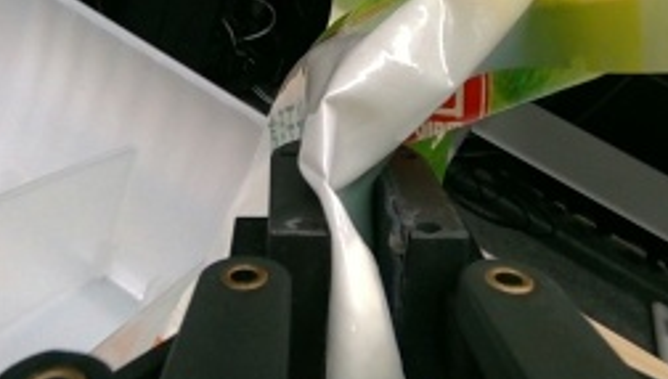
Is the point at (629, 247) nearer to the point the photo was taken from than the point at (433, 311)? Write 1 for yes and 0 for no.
0

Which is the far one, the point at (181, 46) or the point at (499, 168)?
the point at (499, 168)

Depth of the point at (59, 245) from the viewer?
0.19 metres

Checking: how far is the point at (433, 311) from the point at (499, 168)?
1.91 metres

